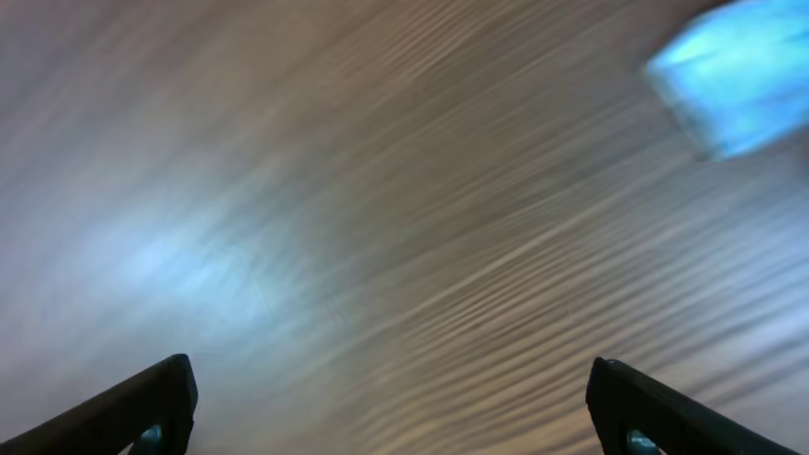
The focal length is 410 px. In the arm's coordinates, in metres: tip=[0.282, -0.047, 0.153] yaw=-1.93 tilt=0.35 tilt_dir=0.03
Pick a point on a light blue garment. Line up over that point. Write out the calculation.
Light blue garment: pixel (732, 70)
Spot straight below the gripper: (438, 255)
Error right in the picture: about 0.158 m
Error up in the picture: about 0.108 m
Picture right, in the arm's axes = (cos(yaw), sin(yaw)) = (cos(-1.93), sin(-1.93)) = (-0.352, -0.936)
Picture up, in the arm's axes = (-sin(yaw), cos(yaw)) = (0.936, -0.352)
Move = error right * picture right + error up * picture up = 0.158 * (-0.352, -0.936) + 0.108 * (0.936, -0.352) = (0.045, -0.186) m
Target = tip + move = (0.282, -0.047) + (0.045, -0.186) = (0.327, -0.233) m
Length of the move = sqrt(0.045^2 + (-0.186)^2) = 0.191 m
Lined up to begin with (within 0.02 m)? 0.191 >= 0.02, so no
